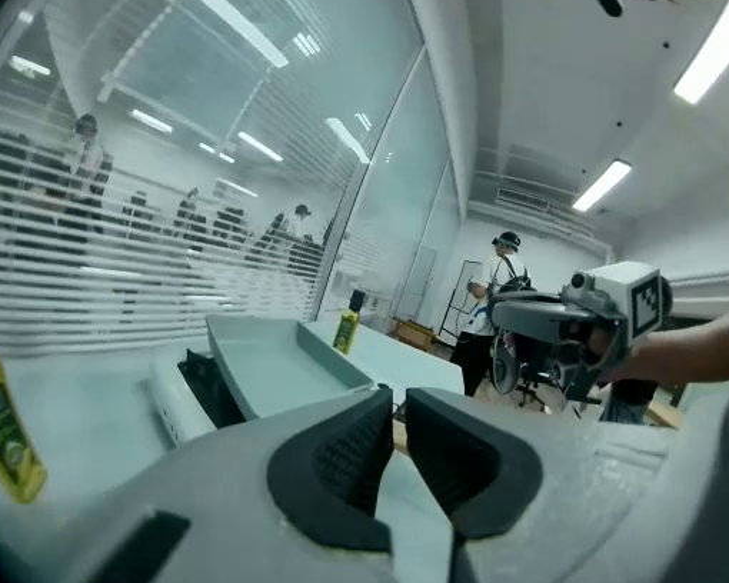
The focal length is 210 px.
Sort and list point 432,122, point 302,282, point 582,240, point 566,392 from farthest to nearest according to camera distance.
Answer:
point 582,240 → point 432,122 → point 302,282 → point 566,392

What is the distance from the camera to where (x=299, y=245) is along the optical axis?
75.2 cm

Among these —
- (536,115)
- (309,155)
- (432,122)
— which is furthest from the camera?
(536,115)

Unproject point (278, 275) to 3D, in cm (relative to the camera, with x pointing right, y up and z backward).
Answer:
(-29.1, 5.4, -71.9)

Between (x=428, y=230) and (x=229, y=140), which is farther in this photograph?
(x=428, y=230)

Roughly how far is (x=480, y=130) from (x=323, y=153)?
9.311ft

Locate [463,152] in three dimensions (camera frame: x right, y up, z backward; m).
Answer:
(1.071, 1.588, -2.002)

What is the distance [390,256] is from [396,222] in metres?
0.229

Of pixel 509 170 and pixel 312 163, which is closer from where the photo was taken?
pixel 312 163

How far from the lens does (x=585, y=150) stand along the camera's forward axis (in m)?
1.484

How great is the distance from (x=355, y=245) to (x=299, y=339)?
0.705m

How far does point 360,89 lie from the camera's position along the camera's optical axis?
63.6cm

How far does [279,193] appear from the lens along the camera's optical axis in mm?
610

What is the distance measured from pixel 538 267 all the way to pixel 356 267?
351.1 cm

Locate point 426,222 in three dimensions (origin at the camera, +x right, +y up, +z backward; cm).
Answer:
(53.6, 61.5, -179.0)

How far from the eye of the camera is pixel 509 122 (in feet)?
5.955

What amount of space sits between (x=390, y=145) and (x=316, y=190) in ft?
1.647

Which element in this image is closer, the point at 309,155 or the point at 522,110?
the point at 309,155

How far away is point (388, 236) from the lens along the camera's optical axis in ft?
4.101

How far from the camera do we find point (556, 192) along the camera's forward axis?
2.337 metres

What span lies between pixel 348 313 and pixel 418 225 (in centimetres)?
129.0

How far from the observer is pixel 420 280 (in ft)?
7.369

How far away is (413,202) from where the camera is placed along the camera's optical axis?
4.595 ft
